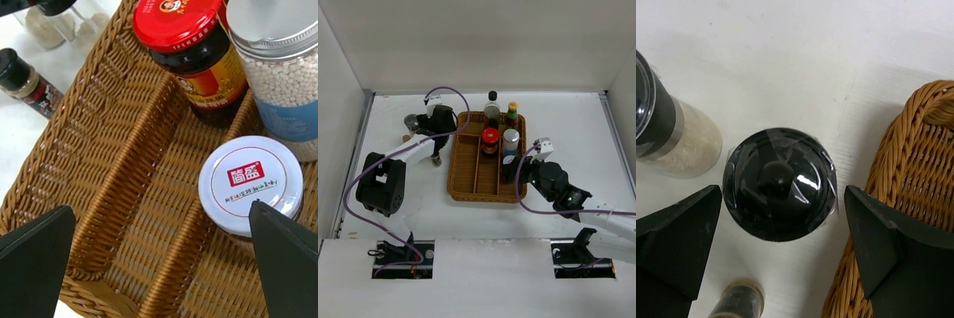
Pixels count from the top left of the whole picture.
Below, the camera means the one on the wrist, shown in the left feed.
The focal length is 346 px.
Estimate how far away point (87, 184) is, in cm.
37.1
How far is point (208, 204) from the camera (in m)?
0.206
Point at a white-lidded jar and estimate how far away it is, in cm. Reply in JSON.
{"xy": [249, 183], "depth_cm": 20.2}
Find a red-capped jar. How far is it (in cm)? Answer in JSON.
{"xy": [184, 28], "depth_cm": 21.8}
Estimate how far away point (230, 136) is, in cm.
26.7
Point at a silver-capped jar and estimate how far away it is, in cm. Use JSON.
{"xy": [288, 49], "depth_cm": 17.4}
